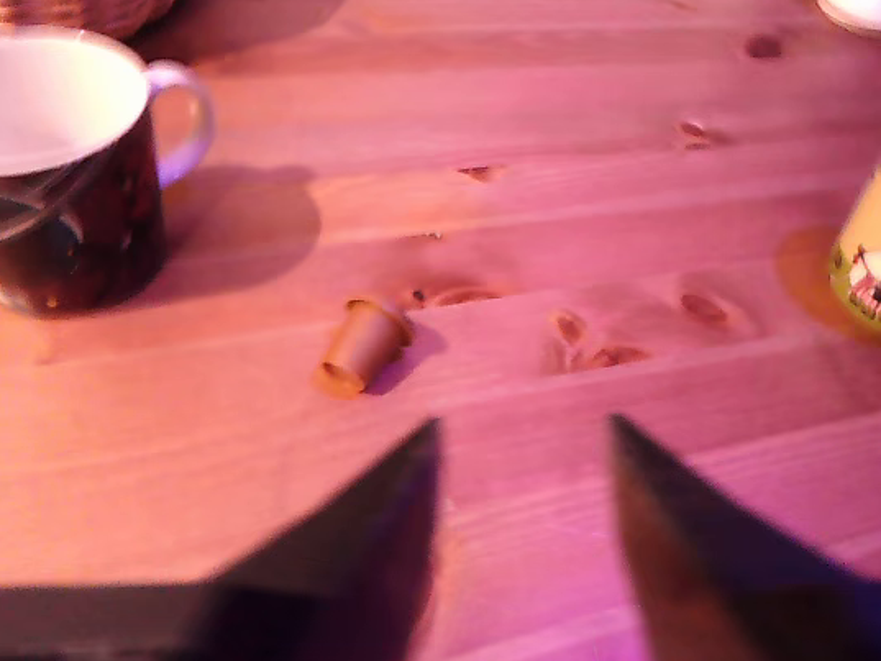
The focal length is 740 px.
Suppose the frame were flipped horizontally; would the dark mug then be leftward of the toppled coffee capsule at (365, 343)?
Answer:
no
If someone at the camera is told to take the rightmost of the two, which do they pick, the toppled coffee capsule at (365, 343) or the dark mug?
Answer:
the toppled coffee capsule
